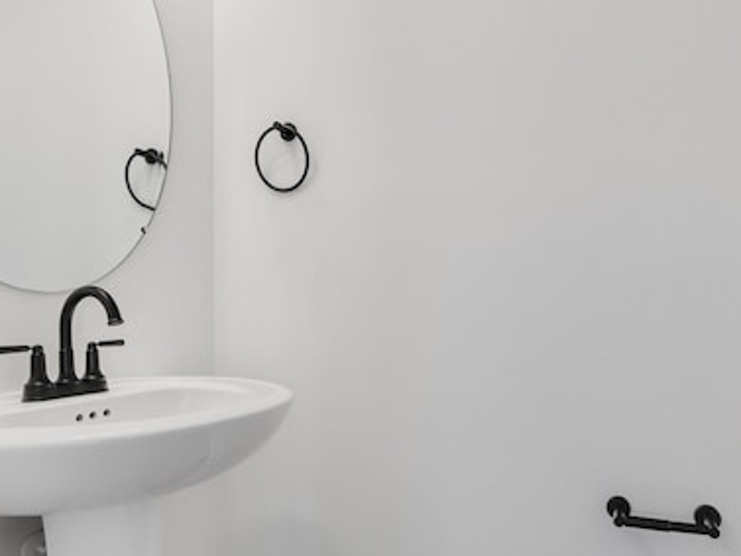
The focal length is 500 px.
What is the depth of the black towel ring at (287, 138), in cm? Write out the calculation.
Endpoints: (281, 121), (282, 194)
Real size ≈ 19.4 cm
Apparent size = √((282 − 281)² + (194 − 121)²) = 73 px
Distance = focal length × real size ÷ apparent size = 500 × 19.4 ÷ 73 = 132.9 cm
